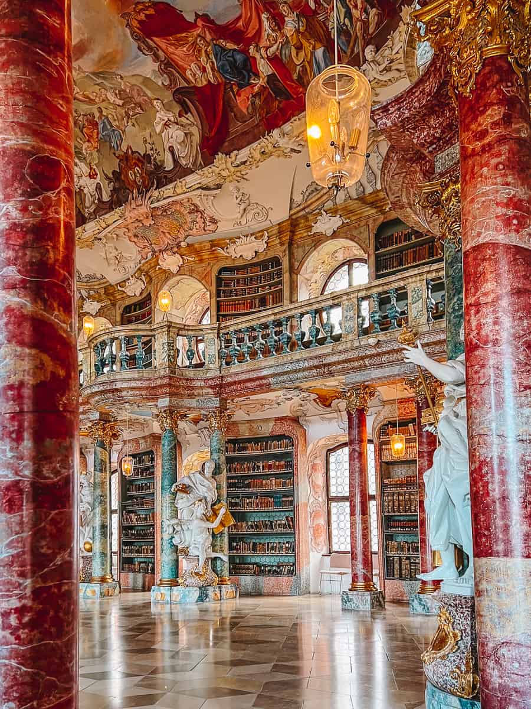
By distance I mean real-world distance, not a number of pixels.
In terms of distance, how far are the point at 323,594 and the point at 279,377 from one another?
234 inches

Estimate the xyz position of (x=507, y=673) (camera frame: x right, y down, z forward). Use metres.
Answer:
(1.41, 1.86, 4.37)

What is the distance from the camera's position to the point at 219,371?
1677cm

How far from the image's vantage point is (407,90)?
6195mm

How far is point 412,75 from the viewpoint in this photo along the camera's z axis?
1037 cm

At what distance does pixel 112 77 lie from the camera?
667 inches

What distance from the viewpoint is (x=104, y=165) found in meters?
19.3

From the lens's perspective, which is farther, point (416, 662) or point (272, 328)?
point (272, 328)

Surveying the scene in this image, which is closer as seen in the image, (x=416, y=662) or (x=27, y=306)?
(x=27, y=306)

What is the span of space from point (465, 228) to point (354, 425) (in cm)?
984

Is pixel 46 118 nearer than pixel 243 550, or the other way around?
pixel 46 118

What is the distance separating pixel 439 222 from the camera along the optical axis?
266 inches

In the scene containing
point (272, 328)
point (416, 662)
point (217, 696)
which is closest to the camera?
point (217, 696)

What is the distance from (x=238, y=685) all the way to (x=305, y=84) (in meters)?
11.7

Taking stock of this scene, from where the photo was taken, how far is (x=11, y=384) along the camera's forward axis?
3926mm

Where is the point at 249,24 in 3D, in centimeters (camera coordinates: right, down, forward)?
(-33, -667, 1515)

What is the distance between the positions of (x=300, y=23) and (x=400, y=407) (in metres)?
8.32

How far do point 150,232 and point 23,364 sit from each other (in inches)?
634

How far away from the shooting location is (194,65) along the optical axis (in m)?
16.3

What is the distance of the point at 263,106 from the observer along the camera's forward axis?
53.2 feet

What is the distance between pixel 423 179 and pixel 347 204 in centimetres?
991

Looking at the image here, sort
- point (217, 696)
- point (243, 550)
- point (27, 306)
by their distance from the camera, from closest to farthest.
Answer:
point (27, 306) → point (217, 696) → point (243, 550)

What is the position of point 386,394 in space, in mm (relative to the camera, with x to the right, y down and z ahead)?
(2692, 888, 16703)
